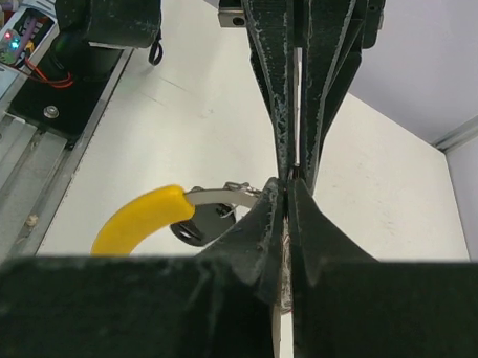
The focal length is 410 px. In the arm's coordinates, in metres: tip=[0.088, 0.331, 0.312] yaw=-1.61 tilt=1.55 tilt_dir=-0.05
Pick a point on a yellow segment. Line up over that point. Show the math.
Yellow segment: pixel (165, 206)
Spot straight below the gripper: (76, 337)
Gap right in the image ≈ -0.029 m (as if seen from straight overhead; perspective puts the point's pixel right of the landing spot)
Gap up in the image ≈ 0.001 m
Image right, in the arm's axes = (cos(yaw), sin(yaw)) = (cos(-1.61), sin(-1.61)) = (-0.039, -0.999)
Image up, in the arm's axes = (-sin(yaw), cos(yaw)) = (0.999, -0.039)
Move = gap right × image right + gap up × image up = -0.029 × (-0.039, -0.999) + 0.001 × (0.999, -0.039) = (0.002, 0.029) m
Goal = tip + move = (0.088, 0.331) + (0.002, 0.029) = (0.090, 0.360) m
Distance to move = √(0.002² + 0.029²) = 0.029 m
Lined up already (within 0.02 m)? 0.029 ≥ 0.02, so no
